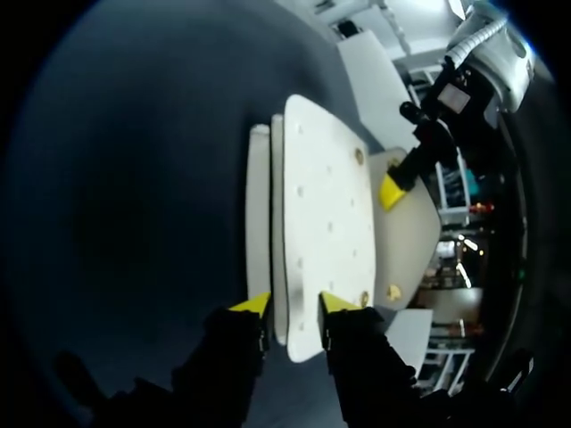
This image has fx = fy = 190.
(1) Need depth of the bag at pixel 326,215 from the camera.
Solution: 13.7 centimeters.
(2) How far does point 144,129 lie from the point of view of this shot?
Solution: I'd say 9.1 centimeters.
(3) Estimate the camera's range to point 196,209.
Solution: About 12.4 centimeters from the camera.
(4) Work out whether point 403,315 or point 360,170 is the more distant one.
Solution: Probably point 403,315.
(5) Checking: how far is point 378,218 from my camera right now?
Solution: 20.8 centimeters.
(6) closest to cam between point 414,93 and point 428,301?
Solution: That's point 414,93.
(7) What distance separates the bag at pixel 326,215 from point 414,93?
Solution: 361.5 centimeters or so.
